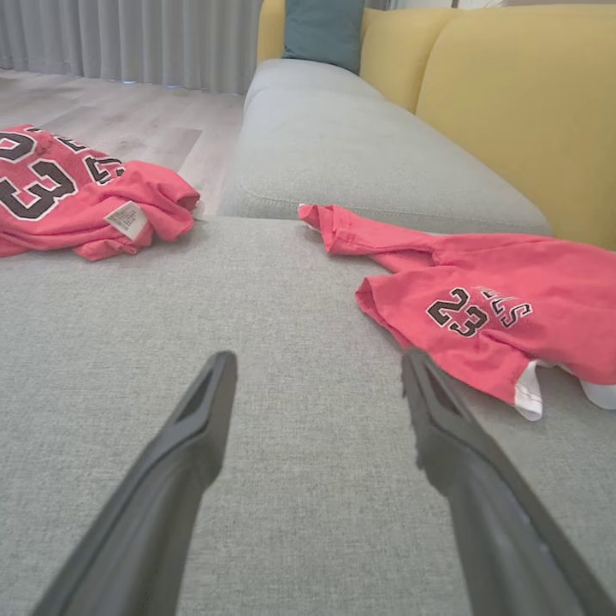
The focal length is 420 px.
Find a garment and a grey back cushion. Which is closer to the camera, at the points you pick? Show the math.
Garment: pixel (60, 189), depth ≈ 37.8 cm
Grey back cushion: pixel (322, 35), depth ≈ 239.4 cm
Compare the depths: 37.8 < 239.4
Answer: garment
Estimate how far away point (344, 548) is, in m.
0.18
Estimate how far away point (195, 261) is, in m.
0.35
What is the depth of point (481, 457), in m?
0.07
